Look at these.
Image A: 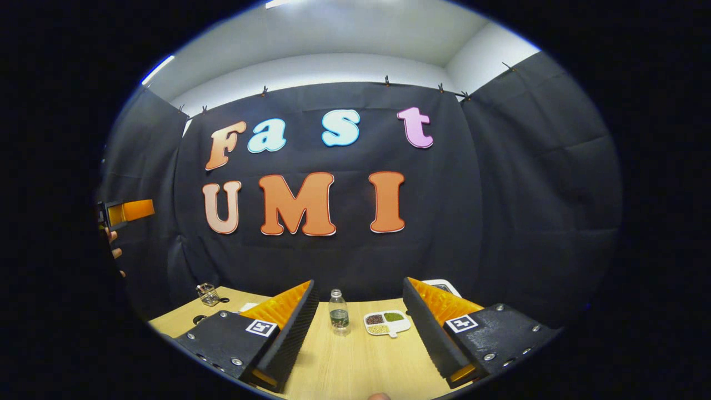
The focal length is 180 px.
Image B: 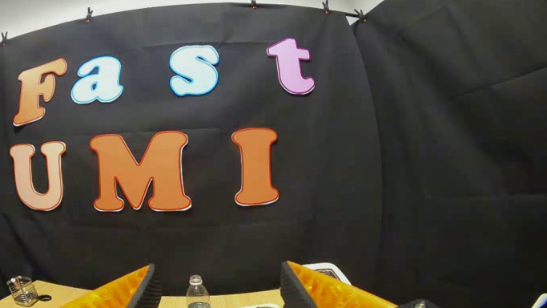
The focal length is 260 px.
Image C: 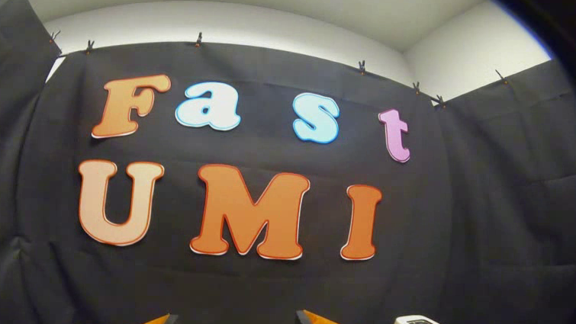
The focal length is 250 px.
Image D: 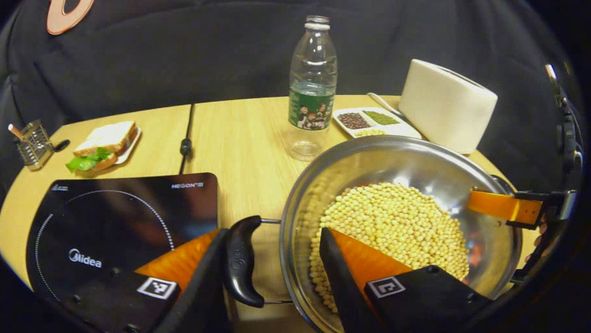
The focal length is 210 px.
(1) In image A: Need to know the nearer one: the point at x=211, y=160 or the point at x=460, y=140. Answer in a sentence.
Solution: Between the point at x=211, y=160 and the point at x=460, y=140, the one closer to the camera is the point at x=211, y=160.
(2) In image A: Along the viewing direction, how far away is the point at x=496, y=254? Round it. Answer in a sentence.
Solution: The point at x=496, y=254 lies at roughly 0.65 metres from the camera.
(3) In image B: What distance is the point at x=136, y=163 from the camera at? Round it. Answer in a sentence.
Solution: Seen from the camera, the point at x=136, y=163 lies at a depth of 0.75 metres.
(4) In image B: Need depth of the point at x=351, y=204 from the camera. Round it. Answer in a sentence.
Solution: Looking through the camera, the point at x=351, y=204 is about 0.96 metres away.
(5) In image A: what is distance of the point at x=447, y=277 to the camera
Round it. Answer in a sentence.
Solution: The distance from the camera to the point at x=447, y=277 is 0.75 metres.
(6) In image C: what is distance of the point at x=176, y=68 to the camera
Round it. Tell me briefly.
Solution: The depth of the point at x=176, y=68 is 0.87 metres.
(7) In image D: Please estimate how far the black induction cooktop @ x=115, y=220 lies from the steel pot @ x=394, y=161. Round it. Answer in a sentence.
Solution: The black induction cooktop @ x=115, y=220 and the steel pot @ x=394, y=161 are 0.32 metres apart.
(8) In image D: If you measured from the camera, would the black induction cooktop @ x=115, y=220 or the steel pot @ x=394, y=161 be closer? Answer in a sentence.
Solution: From the camera's viewpoint, the closer of the black induction cooktop @ x=115, y=220 and the steel pot @ x=394, y=161 is the black induction cooktop.
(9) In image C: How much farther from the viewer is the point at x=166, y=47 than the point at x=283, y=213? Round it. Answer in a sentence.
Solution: The additional distance from the camera to the point at x=166, y=47, beyond the point at x=283, y=213, is 0.17 metres.
